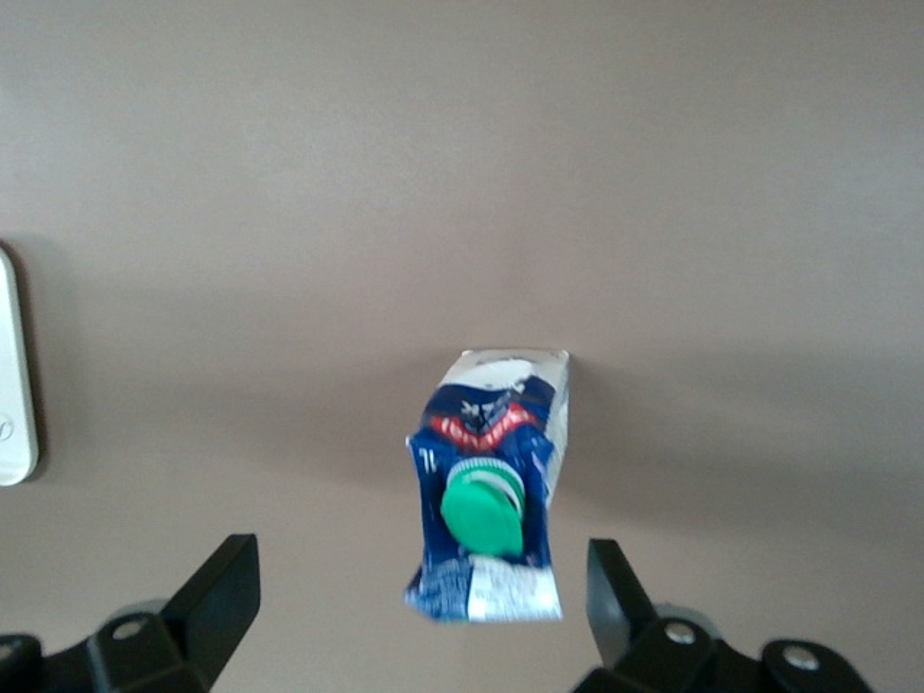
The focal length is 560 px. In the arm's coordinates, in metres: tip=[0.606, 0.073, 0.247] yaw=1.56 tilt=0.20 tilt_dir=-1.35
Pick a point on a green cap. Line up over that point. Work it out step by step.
Green cap: at (485, 497)
Spot straight below the gripper: (458, 490)
Gap right in the picture: about 0.010 m
Gap up in the picture: about -0.001 m
Picture right, in the arm's axes = (cos(yaw), sin(yaw)) = (cos(1.56), sin(1.56)) = (0.011, 1.000)
Picture up, in the arm's axes = (-sin(yaw), cos(yaw)) = (-1.000, 0.011)
Move = gap right * picture right + gap up * picture up = 0.010 * (0.011, 1.000) + (-0.001) * (-1.000, 0.011) = (0.001, 0.010) m
New position = tip + move = (0.606, 0.073) + (0.001, 0.010) = (0.607, 0.083) m
Length of the move = sqrt(0.001^2 + 0.010^2) = 0.010 m
Already lined up (within 0.02 m)? 0.010 < 0.02, so yes
